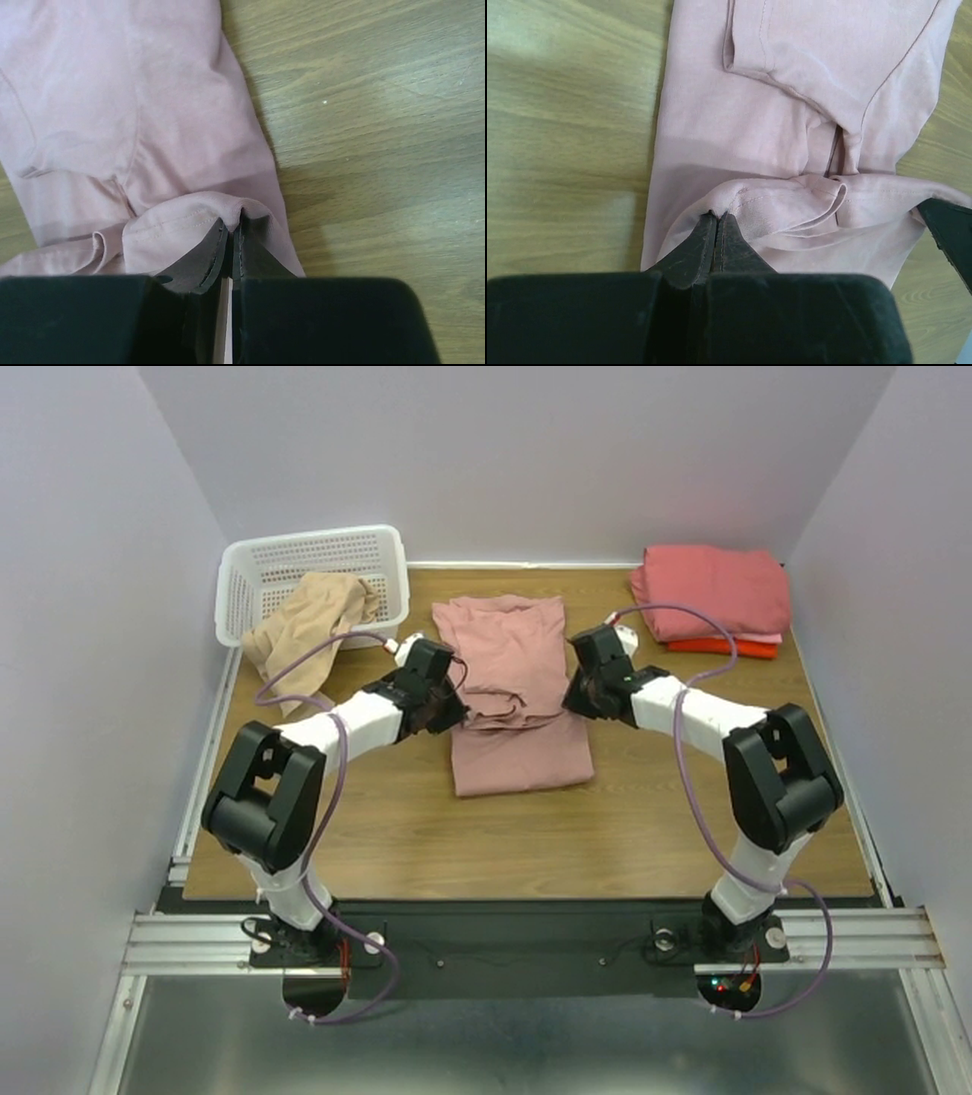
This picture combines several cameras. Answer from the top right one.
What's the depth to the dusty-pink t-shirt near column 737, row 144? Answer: The camera is 7.2 in from the dusty-pink t-shirt near column 737, row 144.
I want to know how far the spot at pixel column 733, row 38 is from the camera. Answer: Estimated at 6.2 in.
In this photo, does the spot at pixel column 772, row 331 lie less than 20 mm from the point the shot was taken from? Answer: no
